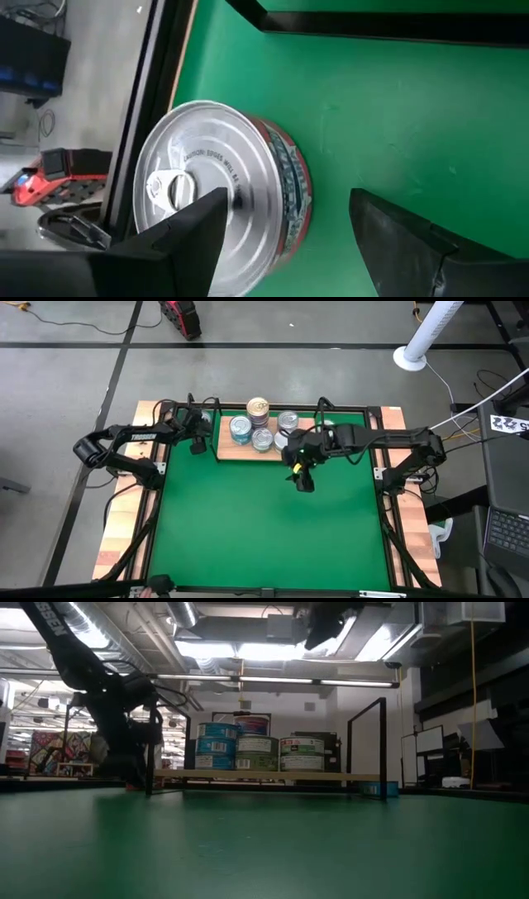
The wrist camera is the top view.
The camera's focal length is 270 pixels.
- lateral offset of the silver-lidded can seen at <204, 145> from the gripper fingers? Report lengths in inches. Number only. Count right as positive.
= -1.5
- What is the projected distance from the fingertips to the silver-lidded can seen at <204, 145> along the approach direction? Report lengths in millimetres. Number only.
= 14
